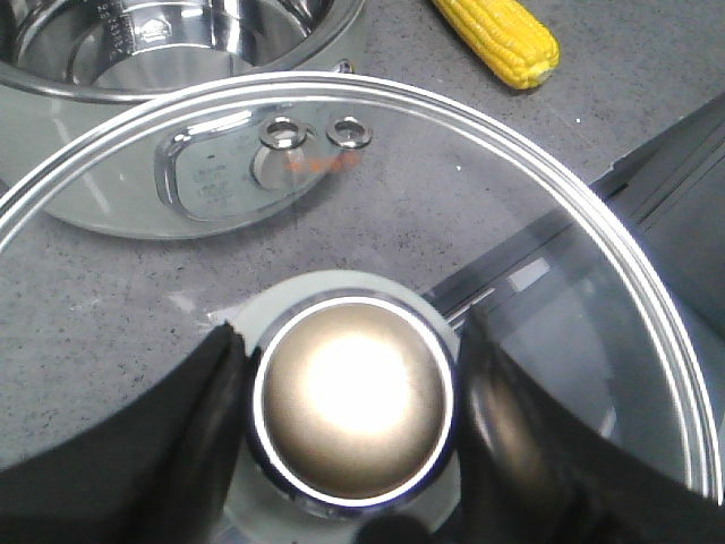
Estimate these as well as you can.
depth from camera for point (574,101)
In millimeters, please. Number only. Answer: 471
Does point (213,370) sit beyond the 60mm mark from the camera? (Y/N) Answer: Y
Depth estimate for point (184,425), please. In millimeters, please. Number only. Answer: 80
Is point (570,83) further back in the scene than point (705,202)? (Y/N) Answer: N
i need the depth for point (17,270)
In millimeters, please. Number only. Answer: 337
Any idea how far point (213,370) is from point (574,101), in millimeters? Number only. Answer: 450
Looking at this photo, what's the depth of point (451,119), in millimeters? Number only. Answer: 216
